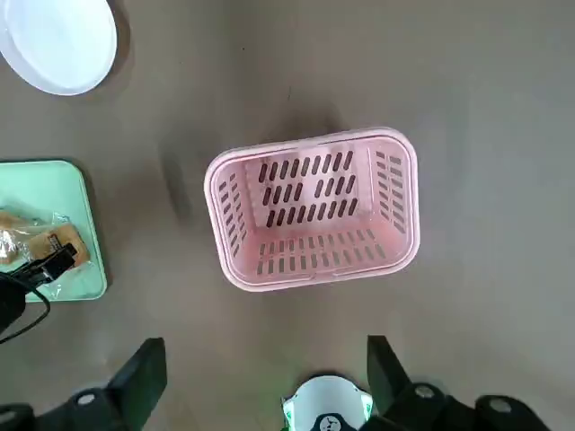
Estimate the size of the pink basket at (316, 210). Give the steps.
Physical size ~ 27.1 cm
Opposite edges: (213, 224), (417, 195)
Size in the image = sqrt((417 - 213)**2 + (224 - 195)**2) = 206 px
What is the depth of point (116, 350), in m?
0.708
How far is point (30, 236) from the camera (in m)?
0.607
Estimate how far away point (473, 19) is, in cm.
52.2
